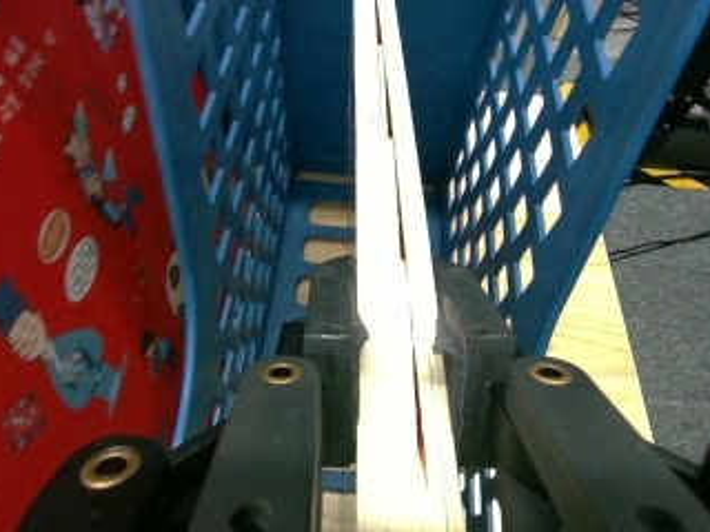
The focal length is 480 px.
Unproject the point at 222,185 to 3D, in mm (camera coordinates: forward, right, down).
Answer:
(124, -34, -21)

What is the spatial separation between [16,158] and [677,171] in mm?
1316

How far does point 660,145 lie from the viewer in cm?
111.8

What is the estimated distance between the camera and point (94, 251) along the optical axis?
121 mm

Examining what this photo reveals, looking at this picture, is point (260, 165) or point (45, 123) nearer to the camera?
point (45, 123)

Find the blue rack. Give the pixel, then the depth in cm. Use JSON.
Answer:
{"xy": [555, 134], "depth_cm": 11.5}

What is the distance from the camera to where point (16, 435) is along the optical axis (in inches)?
3.70

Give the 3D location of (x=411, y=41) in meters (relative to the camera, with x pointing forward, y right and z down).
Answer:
(0.197, 0.023, -0.092)

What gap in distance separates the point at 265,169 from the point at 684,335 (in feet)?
3.231

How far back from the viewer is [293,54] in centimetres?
20.7

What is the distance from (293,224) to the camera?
25.0 centimetres

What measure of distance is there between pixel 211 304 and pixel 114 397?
37 millimetres

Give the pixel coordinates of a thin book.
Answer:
[382,200]

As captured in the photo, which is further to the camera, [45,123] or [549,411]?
[45,123]

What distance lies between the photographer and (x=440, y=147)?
24.2 cm

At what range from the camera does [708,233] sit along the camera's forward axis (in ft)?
3.370

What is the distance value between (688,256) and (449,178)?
99.0 centimetres

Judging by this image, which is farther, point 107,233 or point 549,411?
point 107,233

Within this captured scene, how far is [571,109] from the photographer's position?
10.8cm
